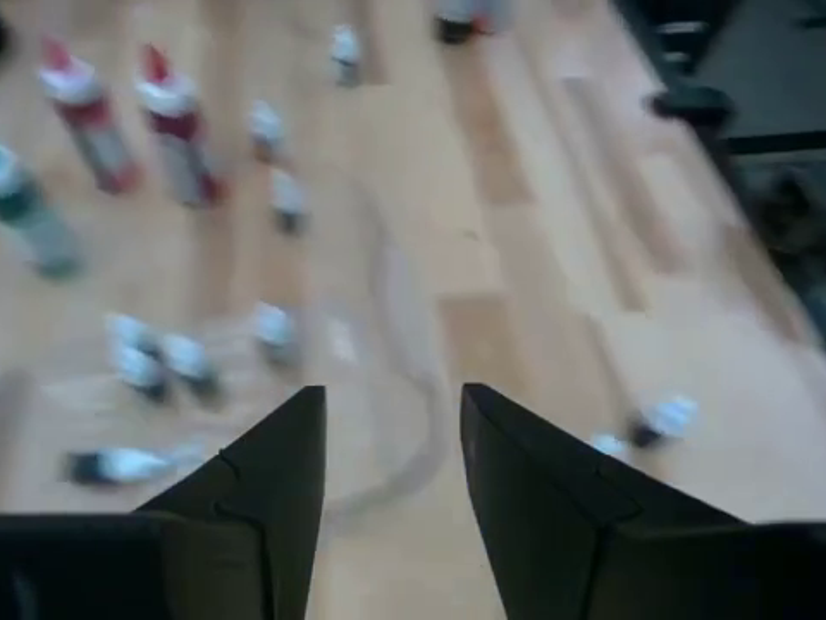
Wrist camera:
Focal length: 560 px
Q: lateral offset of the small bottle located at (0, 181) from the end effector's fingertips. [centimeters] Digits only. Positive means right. -20.9
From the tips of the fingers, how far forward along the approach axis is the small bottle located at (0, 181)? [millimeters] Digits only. 227
